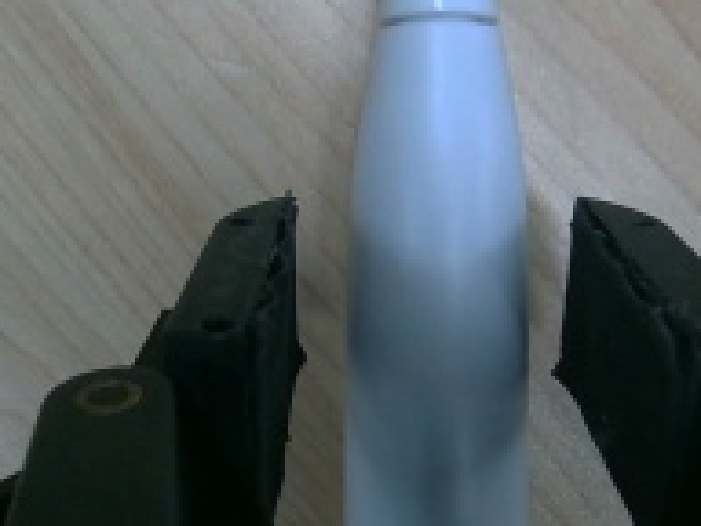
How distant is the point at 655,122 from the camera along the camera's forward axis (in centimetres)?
11.7

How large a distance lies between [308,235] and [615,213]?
0.154 feet

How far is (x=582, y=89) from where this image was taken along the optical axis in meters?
0.117

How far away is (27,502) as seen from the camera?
2.25 inches

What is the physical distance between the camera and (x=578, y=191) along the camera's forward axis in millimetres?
118

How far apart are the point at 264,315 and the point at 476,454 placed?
3.2 centimetres

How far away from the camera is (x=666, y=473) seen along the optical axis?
2.89 inches

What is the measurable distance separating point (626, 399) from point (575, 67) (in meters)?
0.056

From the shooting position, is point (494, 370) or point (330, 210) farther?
point (330, 210)

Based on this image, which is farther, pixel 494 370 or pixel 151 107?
pixel 151 107

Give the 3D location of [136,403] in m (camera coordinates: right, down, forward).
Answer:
(-0.018, 0.012, 0.068)

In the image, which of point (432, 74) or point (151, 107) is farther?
point (151, 107)

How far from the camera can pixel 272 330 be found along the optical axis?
3.09 inches

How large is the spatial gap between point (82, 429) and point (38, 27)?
0.073m

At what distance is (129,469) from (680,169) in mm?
93

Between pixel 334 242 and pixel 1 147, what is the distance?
51 millimetres

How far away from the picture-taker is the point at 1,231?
11.8 cm

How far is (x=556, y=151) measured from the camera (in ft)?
0.386

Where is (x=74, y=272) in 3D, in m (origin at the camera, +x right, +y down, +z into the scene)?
(-0.041, 0.001, 0.119)

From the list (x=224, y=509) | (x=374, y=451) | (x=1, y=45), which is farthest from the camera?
(x=1, y=45)

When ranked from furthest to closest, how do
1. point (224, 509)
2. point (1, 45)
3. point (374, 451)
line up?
point (1, 45) → point (374, 451) → point (224, 509)

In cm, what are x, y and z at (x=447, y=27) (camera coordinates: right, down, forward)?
(1.1, -2.7, 8.8)

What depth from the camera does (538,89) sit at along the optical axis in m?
0.117
